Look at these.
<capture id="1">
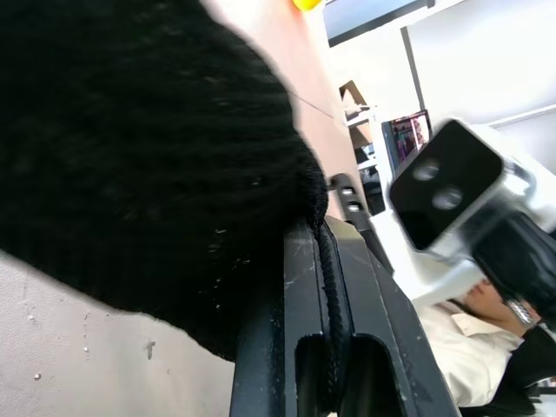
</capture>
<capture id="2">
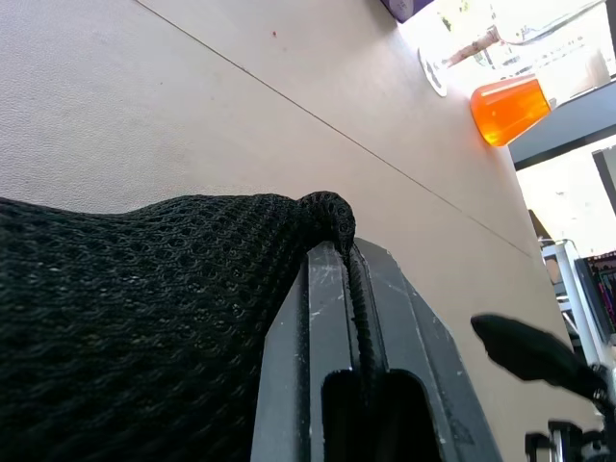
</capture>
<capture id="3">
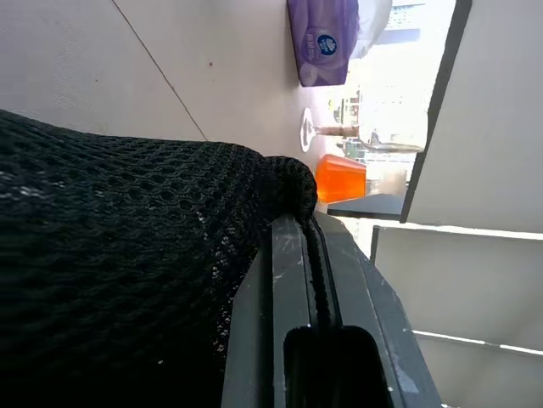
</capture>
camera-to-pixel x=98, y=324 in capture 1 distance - 6 inches
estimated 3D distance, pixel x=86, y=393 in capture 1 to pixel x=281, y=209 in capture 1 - 5 inches
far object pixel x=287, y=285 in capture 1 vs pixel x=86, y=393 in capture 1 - Pixel x=86, y=393 in capture 1
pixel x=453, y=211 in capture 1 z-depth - 5 inches
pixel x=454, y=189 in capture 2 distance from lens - 15 inches
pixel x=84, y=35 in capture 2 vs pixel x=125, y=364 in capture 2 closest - Pixel x=125, y=364 in capture 2
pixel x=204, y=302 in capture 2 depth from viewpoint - 3 inches
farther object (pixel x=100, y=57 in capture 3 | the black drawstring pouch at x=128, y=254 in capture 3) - Pixel x=100, y=57 in capture 3
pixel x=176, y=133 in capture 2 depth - 6 inches
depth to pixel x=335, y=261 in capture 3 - 3 inches
